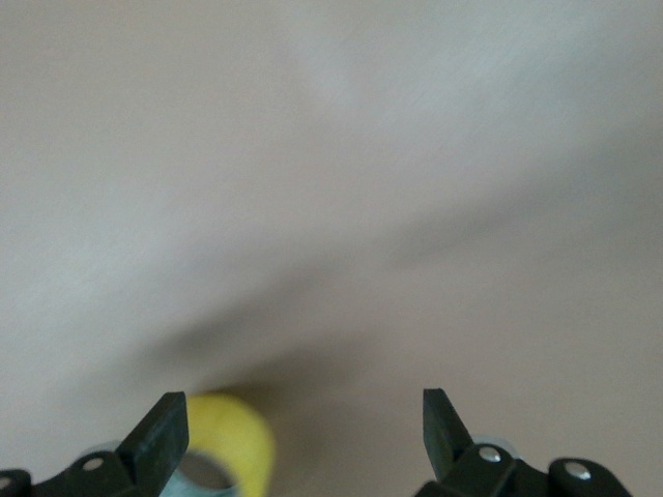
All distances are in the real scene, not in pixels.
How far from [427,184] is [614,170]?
132mm

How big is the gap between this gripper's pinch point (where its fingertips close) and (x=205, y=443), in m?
0.14

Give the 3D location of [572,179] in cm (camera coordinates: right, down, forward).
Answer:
(17.0, -5.1, 28.4)

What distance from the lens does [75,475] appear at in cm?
9.8

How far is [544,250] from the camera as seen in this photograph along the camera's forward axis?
293 millimetres

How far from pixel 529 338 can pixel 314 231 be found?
0.600 ft

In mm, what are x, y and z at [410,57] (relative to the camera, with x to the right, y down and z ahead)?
(54, -135, 278)

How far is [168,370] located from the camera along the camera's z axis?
12.53 inches

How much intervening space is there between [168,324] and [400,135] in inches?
8.95

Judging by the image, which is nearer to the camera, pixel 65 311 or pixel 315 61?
pixel 315 61

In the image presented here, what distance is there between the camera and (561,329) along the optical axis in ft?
0.99

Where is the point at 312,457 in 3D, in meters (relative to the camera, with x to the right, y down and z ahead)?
(-0.018, 0.170, 0.328)

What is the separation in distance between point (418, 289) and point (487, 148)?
0.11m

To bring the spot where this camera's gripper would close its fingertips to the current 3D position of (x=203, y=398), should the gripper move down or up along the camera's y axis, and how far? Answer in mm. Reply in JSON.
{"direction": "down", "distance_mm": 55}

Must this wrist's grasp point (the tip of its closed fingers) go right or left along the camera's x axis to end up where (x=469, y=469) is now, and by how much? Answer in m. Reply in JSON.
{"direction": "right", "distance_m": 0.044}

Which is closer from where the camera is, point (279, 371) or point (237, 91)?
point (237, 91)

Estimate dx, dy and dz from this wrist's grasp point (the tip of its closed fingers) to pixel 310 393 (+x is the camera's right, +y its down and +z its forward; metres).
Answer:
(-0.008, 0.055, 0.156)

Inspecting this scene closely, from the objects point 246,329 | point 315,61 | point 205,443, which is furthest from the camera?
point 246,329

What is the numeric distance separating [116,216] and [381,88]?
0.22 metres

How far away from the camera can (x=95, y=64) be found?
0.28 m

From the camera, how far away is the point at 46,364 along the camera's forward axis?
1.057 ft

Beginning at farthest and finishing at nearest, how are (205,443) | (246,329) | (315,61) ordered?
(246,329) > (315,61) > (205,443)

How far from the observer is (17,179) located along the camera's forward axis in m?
0.30

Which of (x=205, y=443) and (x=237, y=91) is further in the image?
(x=237, y=91)

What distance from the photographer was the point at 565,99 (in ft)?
0.91

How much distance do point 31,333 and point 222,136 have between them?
0.731 feet

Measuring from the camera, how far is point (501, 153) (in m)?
0.28
